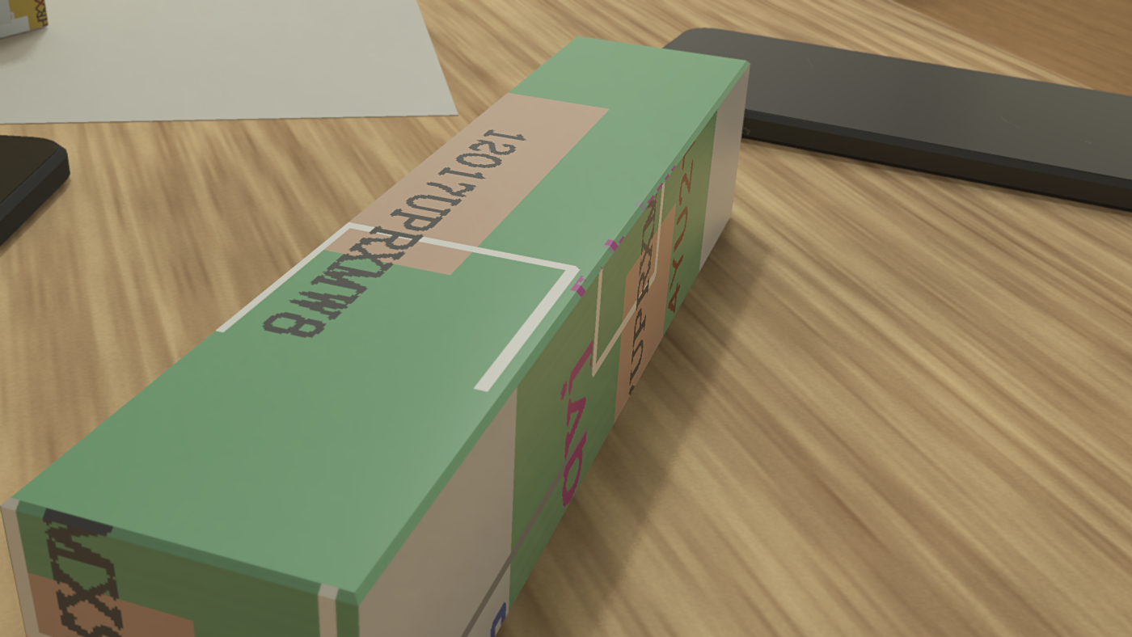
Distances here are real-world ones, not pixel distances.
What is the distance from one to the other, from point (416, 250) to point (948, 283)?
13.7cm

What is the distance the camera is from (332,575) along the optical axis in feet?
0.406

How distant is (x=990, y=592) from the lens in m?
0.186

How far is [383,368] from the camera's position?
0.158 metres

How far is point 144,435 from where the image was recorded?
14.3cm

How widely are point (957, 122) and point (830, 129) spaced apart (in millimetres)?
37

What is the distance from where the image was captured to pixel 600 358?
198 mm

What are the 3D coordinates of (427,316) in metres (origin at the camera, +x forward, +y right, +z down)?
(0.171, -0.019, 0.000)

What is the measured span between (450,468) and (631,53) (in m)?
0.162

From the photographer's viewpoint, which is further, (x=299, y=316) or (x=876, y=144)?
(x=876, y=144)

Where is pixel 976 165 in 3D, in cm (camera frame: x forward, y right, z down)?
(32.5, 10.5, -3.9)

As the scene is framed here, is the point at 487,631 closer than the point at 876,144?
Yes

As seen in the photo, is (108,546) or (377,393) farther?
(377,393)

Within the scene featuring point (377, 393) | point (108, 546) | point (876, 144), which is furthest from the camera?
point (876, 144)

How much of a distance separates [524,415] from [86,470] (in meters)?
0.054

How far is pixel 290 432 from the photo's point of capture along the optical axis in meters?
0.145

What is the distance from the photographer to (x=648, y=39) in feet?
1.408

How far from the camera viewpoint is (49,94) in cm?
35.0

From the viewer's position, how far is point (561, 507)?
0.193 metres

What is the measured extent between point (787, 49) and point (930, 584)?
0.245 m

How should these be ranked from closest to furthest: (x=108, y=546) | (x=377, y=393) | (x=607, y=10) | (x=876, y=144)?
1. (x=108, y=546)
2. (x=377, y=393)
3. (x=876, y=144)
4. (x=607, y=10)

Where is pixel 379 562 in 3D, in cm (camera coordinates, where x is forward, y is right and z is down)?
(12.6, -1.9, 2.4)

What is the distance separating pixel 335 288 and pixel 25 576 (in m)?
0.058
